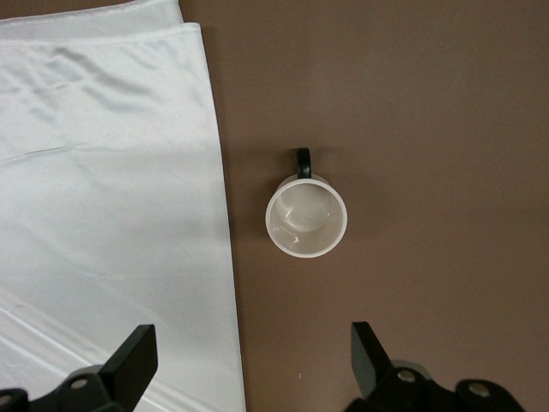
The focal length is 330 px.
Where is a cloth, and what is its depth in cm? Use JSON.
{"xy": [115, 244], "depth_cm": 49.9}
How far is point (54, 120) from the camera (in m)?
0.457
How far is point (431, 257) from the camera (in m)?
0.473
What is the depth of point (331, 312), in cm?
50.6
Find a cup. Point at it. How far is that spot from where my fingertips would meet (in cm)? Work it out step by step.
Where the fingertips would meet: pixel (254, 328), depth ≈ 16.4 cm
Cup: pixel (305, 216), depth ≈ 46.9 cm
Forward = object depth - fingertip depth = 46.9 - 16.4 = 30.5 cm
Right of the fingertips ≈ 5.2 cm
Down from the fingertips ≈ -4.7 cm
Distance = sqrt(forward^2 + right^2 + down^2) = sqrt(30.5^2 + 5.2^2 + (-4.7)^2) = 31.3 cm
